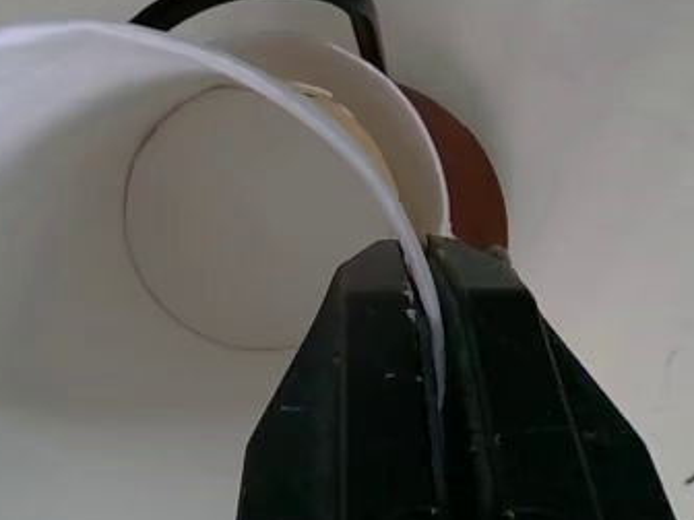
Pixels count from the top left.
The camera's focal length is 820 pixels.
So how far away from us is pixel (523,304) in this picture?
7.5 centimeters.

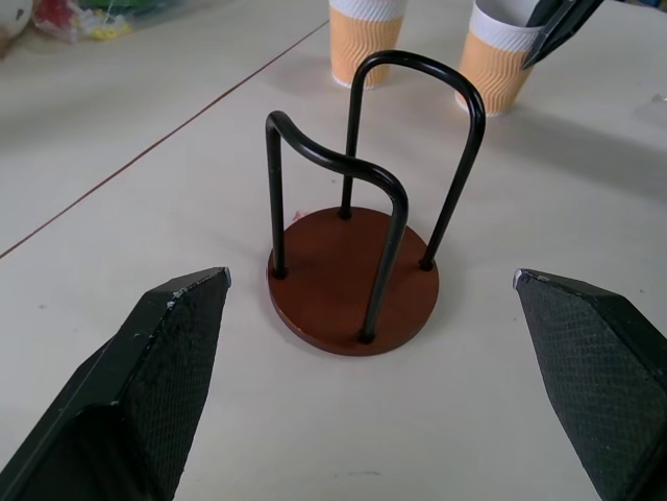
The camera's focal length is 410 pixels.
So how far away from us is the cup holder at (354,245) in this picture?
24.7 centimeters.

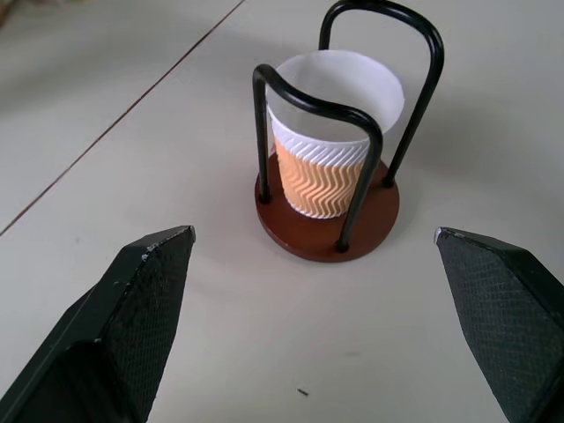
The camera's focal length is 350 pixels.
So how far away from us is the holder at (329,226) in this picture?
22.5 centimeters.

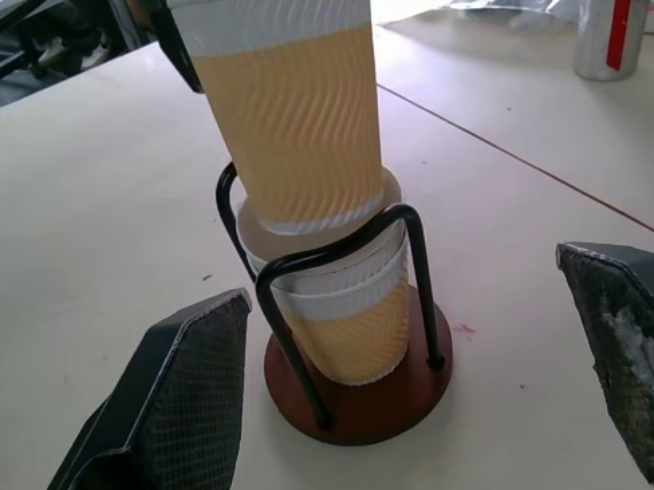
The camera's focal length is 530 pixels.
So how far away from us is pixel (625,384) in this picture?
7.4 centimeters.

